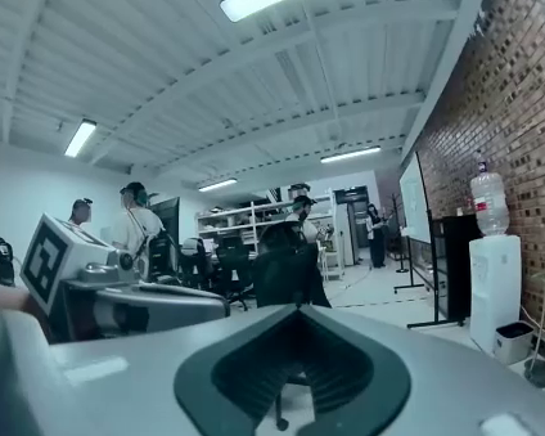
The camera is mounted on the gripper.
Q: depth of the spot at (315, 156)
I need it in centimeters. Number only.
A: 418.5
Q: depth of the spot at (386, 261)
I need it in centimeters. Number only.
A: 416.4
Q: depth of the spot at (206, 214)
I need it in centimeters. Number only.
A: 445.8
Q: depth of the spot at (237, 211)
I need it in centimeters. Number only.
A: 444.4
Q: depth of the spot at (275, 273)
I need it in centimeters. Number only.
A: 100.1
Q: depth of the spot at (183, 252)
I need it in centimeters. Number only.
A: 329.0
